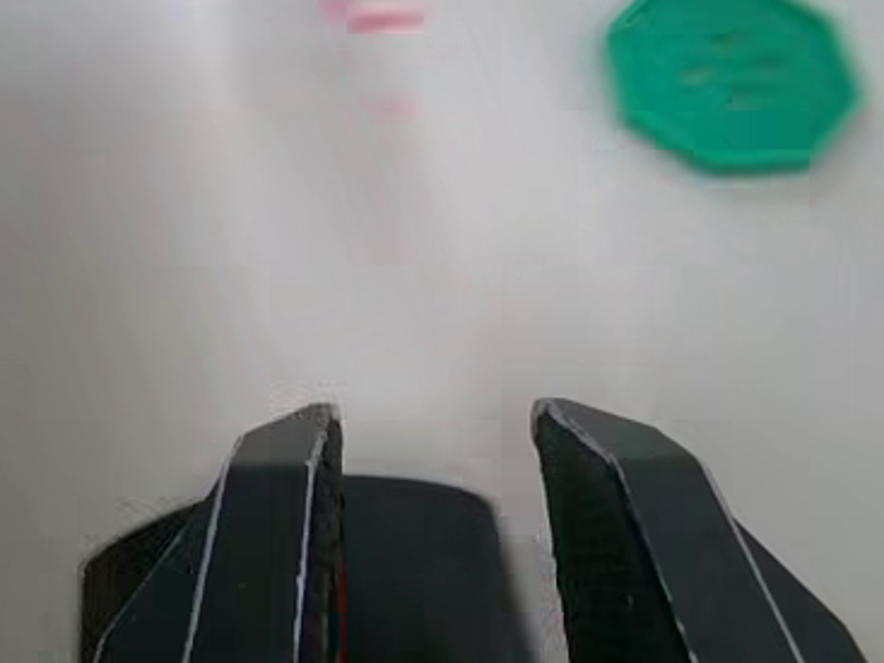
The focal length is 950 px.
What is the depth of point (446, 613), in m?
0.102
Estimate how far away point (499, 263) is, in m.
0.154
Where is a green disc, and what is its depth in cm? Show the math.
Position in the image: (728, 68)
Edges: (624, 12), (835, 134)
Span in the image = √((835 - 624)² + (134 - 12)²) = 244 px
True span ≈ 4.3 cm
Depth = focal length · true span / span in the image = 950 · 4.3 / 244 = 16.7 cm
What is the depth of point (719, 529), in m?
0.068
